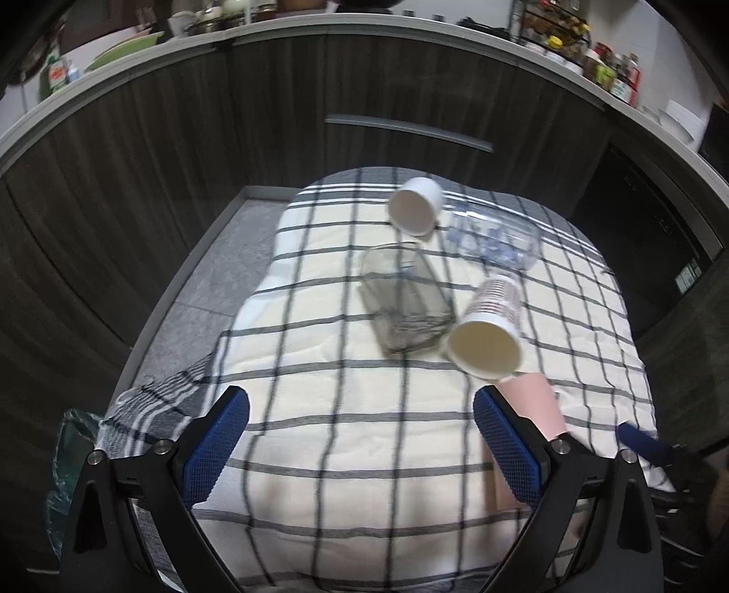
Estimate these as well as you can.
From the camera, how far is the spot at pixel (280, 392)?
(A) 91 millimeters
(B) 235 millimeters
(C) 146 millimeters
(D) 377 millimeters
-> (B)
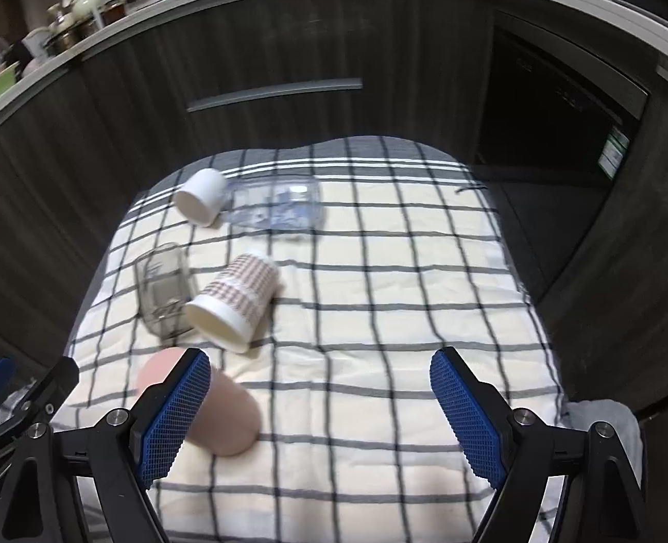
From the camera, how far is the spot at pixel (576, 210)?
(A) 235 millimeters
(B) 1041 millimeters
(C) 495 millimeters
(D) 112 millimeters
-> (C)
